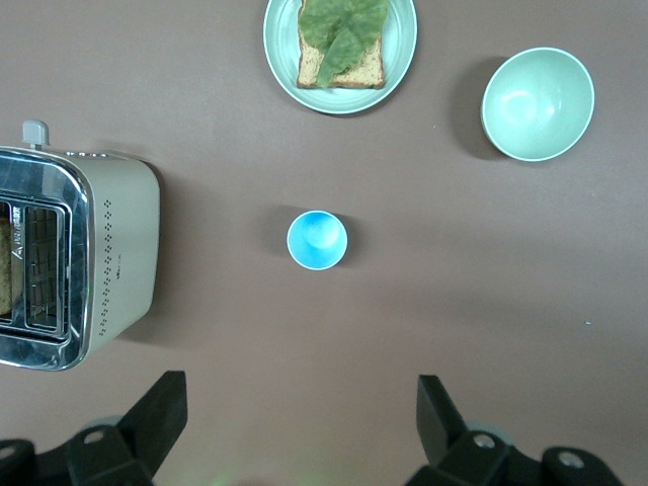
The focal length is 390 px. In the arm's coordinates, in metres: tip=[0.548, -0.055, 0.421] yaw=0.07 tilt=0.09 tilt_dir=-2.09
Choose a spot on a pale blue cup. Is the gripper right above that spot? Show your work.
Pale blue cup: at (316, 240)
Spot straight below the gripper: (334, 243)
Error right in the picture: about -0.027 m
Error up in the picture: about 0.004 m
Picture right, in the arm's axes = (cos(yaw), sin(yaw)) = (cos(0.07), sin(0.07)) = (0.998, 0.070)
Picture up, in the arm's axes = (-sin(yaw), cos(yaw)) = (-0.070, 0.998)
Move = error right * picture right + error up * picture up = -0.027 * (0.998, 0.070) + 0.004 * (-0.070, 0.998) = (-0.027, 0.002) m
New position = tip + move = (0.548, -0.055) + (-0.027, 0.002) = (0.521, -0.053) m
Length of the move = sqrt((-0.027)^2 + 0.002^2) = 0.027 m
Lined up (within 0.02 m)? 0.027 >= 0.02, so no
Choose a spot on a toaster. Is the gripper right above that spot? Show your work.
Toaster: at (79, 212)
Spot straight below the gripper: (334, 243)
Error right in the picture: about -0.262 m
Error up in the picture: about 0.062 m
Picture right, in the arm's axes = (cos(yaw), sin(yaw)) = (cos(0.07), sin(0.07)) = (0.998, 0.070)
Picture up, in the arm's axes = (-sin(yaw), cos(yaw)) = (-0.070, 0.998)
Move = error right * picture right + error up * picture up = -0.262 * (0.998, 0.070) + 0.062 * (-0.070, 0.998) = (-0.266, 0.044) m
New position = tip + move = (0.548, -0.055) + (-0.266, 0.044) = (0.282, -0.011) m
Length of the move = sqrt((-0.266)^2 + 0.044^2) = 0.270 m
Lined up (within 0.02 m)? 0.270 >= 0.02, so no
